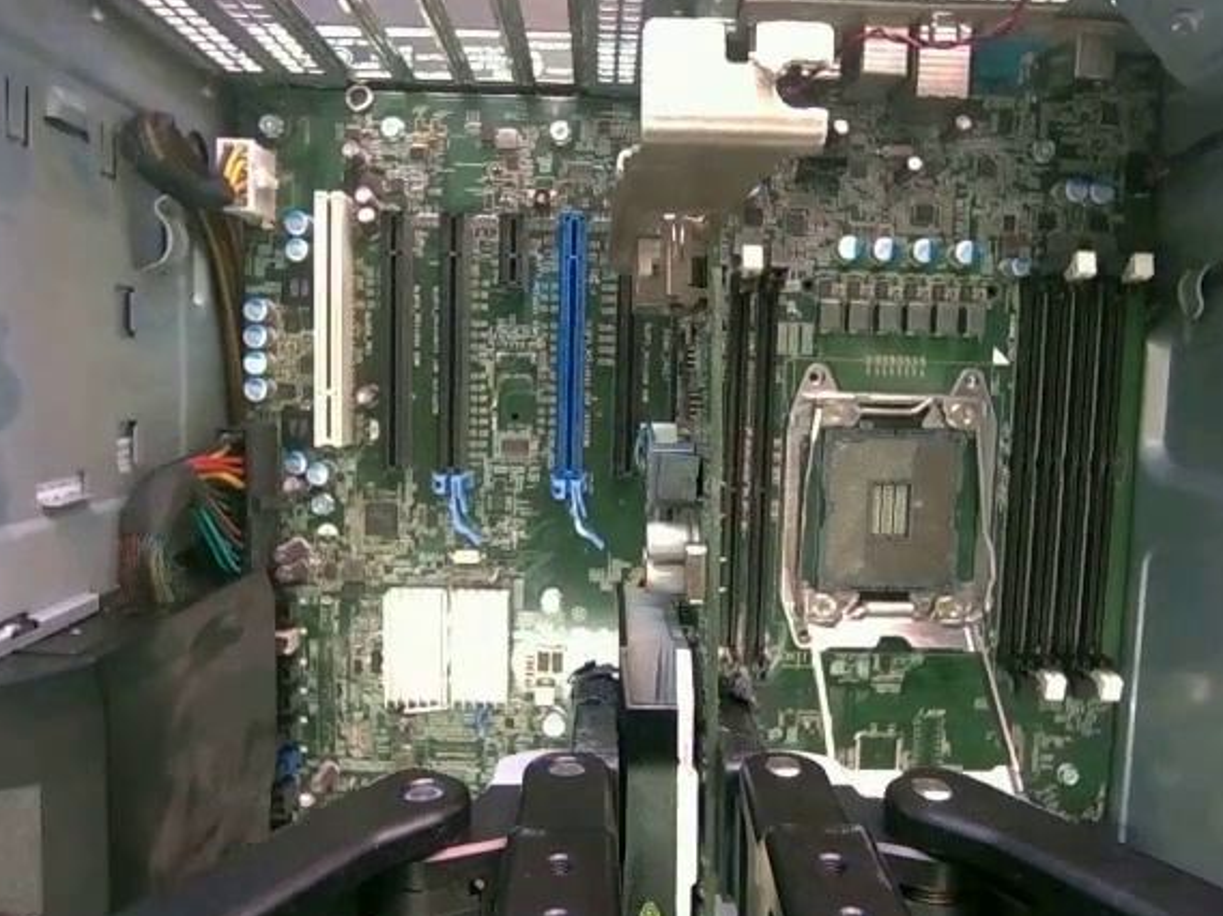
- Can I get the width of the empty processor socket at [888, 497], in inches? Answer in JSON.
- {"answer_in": 2.9}
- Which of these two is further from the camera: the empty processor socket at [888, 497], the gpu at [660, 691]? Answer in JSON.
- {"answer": "empty processor socket"}
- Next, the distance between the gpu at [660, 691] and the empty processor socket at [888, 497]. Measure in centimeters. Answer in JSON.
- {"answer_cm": 19.6}
